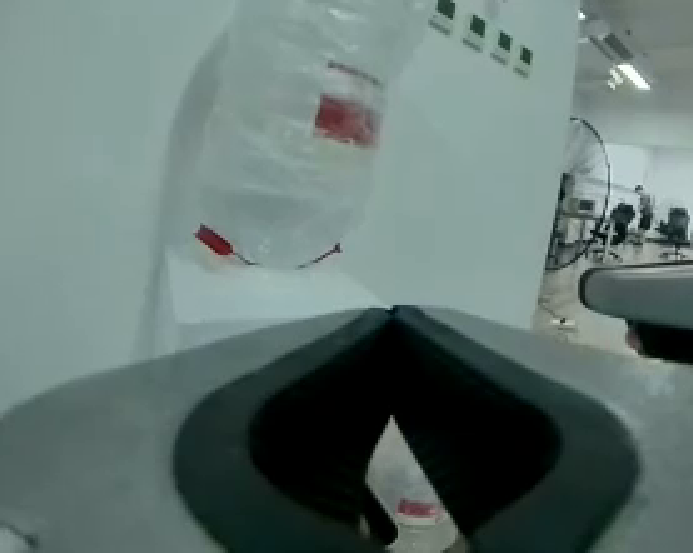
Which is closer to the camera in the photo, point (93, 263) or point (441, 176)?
point (93, 263)

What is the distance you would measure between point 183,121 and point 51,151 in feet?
0.708

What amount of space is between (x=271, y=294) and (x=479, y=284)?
33.41 inches

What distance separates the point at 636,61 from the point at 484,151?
511.3 centimetres

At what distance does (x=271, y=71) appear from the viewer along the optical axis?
1.344ft

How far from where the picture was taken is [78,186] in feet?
1.750

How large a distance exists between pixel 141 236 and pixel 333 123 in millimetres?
389

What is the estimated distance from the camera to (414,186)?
91.0 centimetres

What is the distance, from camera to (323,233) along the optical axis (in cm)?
55.1

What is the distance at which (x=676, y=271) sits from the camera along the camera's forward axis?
158 mm

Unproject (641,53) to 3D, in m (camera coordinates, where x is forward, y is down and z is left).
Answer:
(3.635, -2.746, -4.117)

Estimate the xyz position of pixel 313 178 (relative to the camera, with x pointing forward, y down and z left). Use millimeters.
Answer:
(478, -122, 43)

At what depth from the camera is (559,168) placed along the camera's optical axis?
1307 mm

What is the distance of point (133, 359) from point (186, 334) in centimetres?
33.1

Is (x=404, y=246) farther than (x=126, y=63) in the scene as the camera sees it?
Yes

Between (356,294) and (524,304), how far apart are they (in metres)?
1.058

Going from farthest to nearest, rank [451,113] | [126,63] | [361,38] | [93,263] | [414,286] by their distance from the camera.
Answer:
[414,286], [451,113], [93,263], [126,63], [361,38]

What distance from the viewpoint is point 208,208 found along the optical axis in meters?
0.513

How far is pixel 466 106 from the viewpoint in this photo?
3.022ft

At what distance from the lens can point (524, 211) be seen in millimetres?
1239

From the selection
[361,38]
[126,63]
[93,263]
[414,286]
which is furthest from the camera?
[414,286]

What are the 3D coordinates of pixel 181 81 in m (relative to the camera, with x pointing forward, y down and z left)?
(0.548, -0.300, 0.284)
